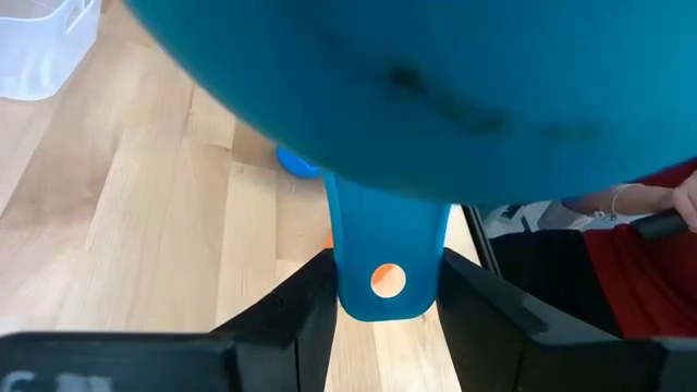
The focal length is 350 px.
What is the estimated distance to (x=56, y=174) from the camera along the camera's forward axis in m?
0.259

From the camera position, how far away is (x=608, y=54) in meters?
0.046

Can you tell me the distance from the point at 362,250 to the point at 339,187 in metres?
0.019

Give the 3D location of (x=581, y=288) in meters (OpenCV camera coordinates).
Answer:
(0.365, 0.140, 0.556)

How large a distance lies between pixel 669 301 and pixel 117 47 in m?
0.743

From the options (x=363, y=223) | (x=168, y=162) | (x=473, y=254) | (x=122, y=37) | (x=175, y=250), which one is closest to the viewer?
(x=363, y=223)

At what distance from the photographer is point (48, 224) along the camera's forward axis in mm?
240

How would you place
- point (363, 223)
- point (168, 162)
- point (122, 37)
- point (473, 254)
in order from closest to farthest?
point (363, 223) → point (168, 162) → point (122, 37) → point (473, 254)

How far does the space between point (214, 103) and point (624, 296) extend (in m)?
0.624

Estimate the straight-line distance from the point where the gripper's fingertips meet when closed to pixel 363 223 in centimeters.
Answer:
2.9

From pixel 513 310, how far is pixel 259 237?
0.911 ft

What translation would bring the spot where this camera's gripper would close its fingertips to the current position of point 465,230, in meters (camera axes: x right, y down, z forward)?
(0.149, 0.023, 0.383)

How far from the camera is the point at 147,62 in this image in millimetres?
358

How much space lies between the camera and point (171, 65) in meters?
0.372

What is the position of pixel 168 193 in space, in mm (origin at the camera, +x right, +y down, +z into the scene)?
(-155, -6, 296)

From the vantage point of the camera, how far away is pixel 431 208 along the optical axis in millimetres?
83

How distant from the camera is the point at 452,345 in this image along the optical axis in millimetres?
90

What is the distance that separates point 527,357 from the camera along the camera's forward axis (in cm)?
5.8

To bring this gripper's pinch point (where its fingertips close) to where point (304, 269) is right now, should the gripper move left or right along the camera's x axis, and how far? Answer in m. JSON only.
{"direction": "left", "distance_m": 0.022}

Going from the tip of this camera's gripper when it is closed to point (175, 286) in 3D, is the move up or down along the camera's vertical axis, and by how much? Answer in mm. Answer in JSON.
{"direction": "down", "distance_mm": 46}

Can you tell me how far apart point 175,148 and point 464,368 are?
1.039 ft

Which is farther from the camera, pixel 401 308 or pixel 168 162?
pixel 168 162

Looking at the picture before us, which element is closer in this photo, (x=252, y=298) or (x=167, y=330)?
(x=167, y=330)

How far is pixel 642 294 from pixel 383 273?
1.942ft

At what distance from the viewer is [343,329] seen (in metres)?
0.314

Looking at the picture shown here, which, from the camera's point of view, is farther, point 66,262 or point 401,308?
point 66,262

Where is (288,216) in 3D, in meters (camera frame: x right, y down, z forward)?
(-0.062, 0.016, 0.349)
